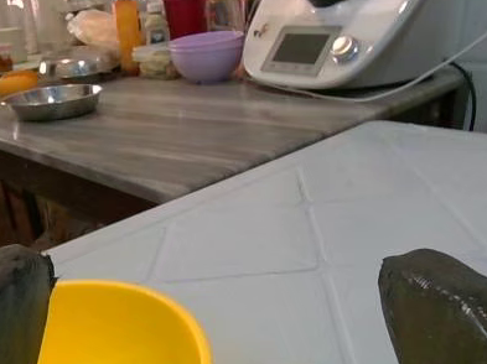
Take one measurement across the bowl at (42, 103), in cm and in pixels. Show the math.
Actual size ≈ 13.3 cm
Edges: (12, 108), (98, 96)
Size in the image = √((98 - 12)² + (108 - 96)²) = 87 px
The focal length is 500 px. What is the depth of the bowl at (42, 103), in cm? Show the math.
Distance = focal length × actual size / size in the image = 500 × 13.3 / 87 = 76.4 cm
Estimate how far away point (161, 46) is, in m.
1.03
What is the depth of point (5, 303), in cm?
7.7
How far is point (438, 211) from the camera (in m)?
0.38
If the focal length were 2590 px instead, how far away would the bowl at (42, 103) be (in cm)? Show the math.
Distance = focal length × actual size / size in the image = 2590 × 13.3 / 87 = 395.9 cm
